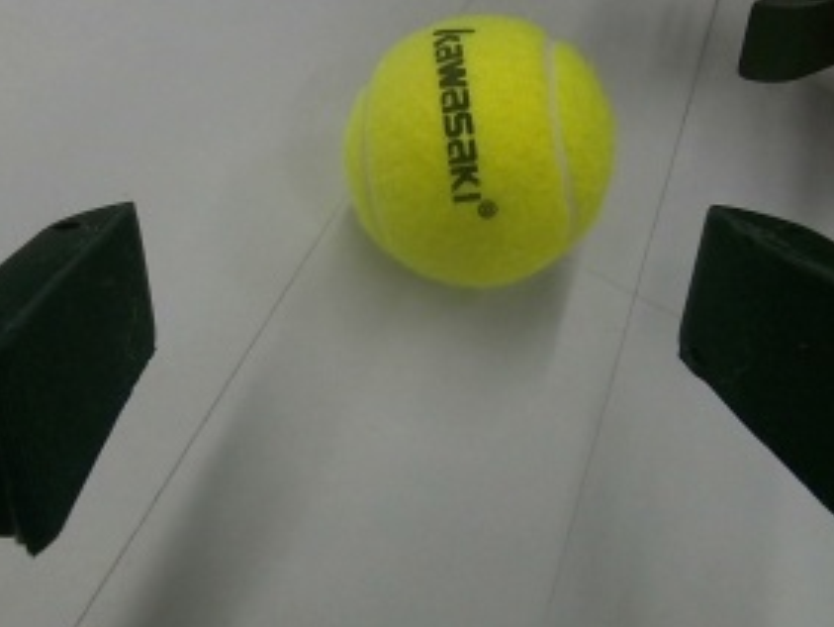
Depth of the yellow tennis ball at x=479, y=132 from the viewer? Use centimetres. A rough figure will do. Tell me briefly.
The yellow tennis ball at x=479, y=132 appears at a camera distance of 13 cm.
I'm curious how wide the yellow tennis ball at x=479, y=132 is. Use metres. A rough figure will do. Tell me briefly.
Edge to edge, the yellow tennis ball at x=479, y=132 spans 0.06 m.
